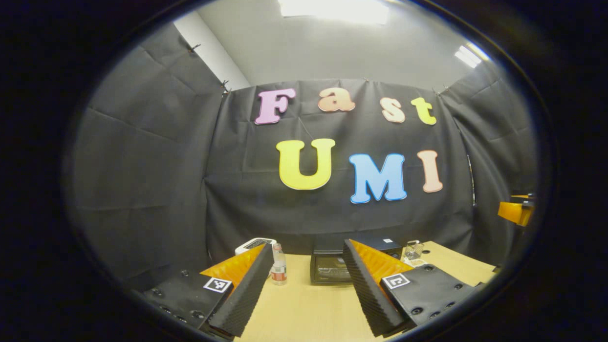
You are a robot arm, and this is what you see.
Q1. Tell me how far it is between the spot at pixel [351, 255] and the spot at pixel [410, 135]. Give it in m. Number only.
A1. 1.114

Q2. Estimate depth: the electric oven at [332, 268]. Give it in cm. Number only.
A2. 47.7

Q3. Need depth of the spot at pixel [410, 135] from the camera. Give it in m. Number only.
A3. 0.887

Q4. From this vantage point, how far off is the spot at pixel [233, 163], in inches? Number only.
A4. 37.8

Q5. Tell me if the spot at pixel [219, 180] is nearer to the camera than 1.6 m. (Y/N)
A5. Y

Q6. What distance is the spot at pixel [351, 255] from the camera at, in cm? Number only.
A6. 11.1

